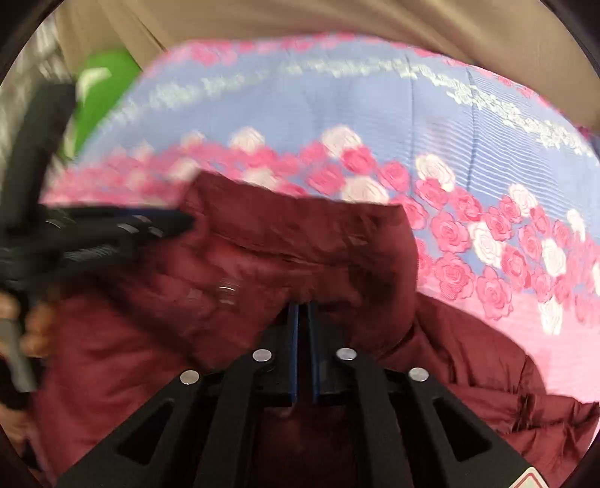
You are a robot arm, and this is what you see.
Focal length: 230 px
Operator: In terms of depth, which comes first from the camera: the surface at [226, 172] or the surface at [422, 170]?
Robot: The surface at [422, 170].
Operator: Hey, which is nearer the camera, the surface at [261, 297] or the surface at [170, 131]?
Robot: The surface at [261, 297].
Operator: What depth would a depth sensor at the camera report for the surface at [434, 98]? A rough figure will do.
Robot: Approximately 168 millimetres.
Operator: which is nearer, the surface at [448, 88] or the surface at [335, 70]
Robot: The surface at [448, 88].
